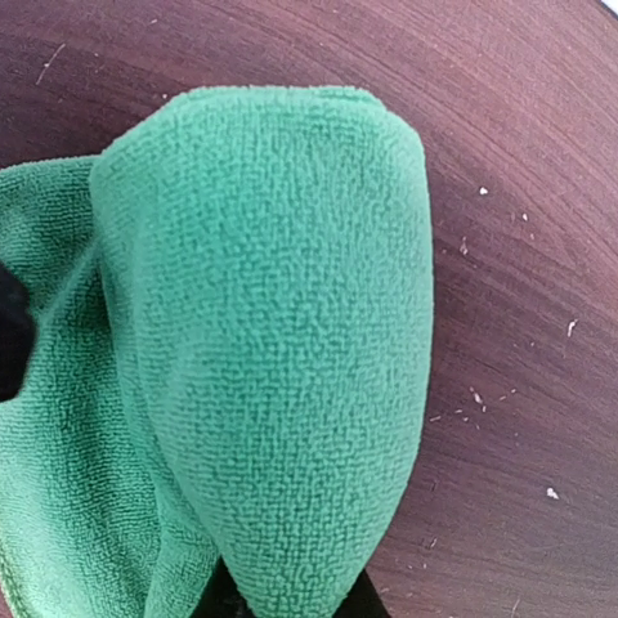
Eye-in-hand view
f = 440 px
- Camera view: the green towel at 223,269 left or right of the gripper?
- Left.
